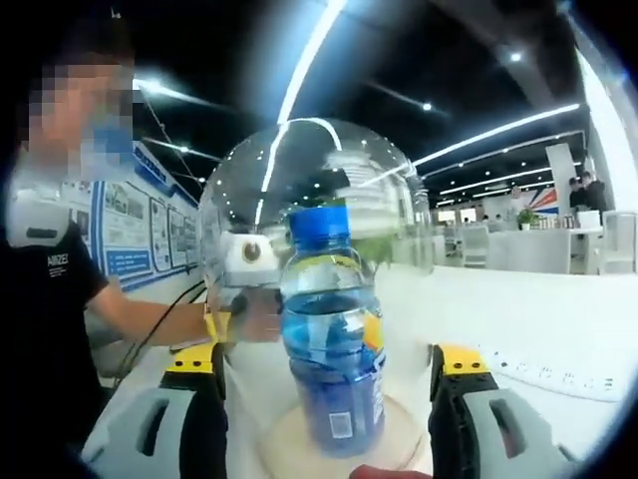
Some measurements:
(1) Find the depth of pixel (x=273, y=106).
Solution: 229 centimetres
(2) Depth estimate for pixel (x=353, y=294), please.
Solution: 12 centimetres
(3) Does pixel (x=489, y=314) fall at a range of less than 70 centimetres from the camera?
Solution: yes
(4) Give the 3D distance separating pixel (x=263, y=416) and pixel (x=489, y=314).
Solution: 48 centimetres
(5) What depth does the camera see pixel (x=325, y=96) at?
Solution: 226 centimetres
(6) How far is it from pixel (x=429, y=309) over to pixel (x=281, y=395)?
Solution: 42 centimetres
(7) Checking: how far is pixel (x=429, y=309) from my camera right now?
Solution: 49 centimetres
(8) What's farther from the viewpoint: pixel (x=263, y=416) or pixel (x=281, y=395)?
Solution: pixel (x=281, y=395)
